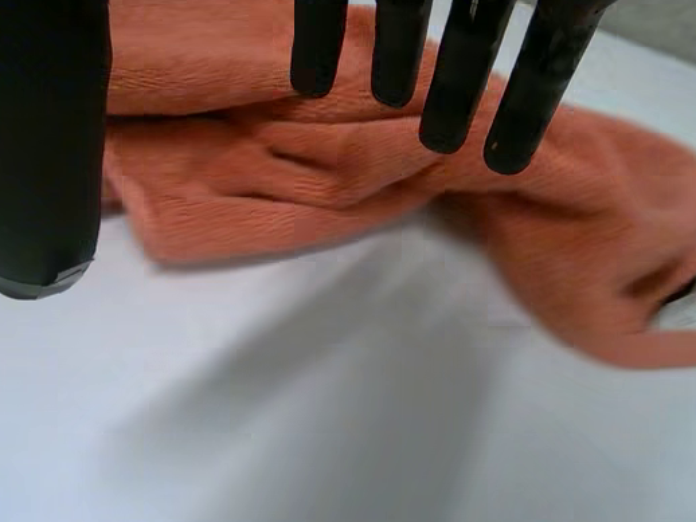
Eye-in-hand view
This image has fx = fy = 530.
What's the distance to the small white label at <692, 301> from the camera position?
About 24.5 cm
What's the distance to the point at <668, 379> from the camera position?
About 22.9 cm
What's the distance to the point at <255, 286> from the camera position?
About 22.1 cm
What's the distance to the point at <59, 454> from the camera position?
About 15.9 cm
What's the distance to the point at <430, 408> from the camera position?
About 19.6 cm
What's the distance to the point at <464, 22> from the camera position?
About 12.9 cm
